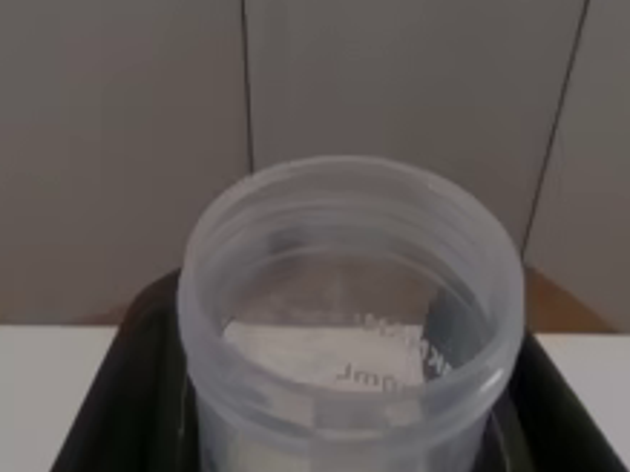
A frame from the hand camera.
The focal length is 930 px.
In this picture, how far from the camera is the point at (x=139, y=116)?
45.8 in.
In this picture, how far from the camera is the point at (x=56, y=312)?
53.0 in.
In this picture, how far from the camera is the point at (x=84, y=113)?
44.6 in.
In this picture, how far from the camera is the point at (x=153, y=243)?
51.8 in.
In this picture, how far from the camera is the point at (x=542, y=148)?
50.3 in.
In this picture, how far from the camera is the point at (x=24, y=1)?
40.0 in.
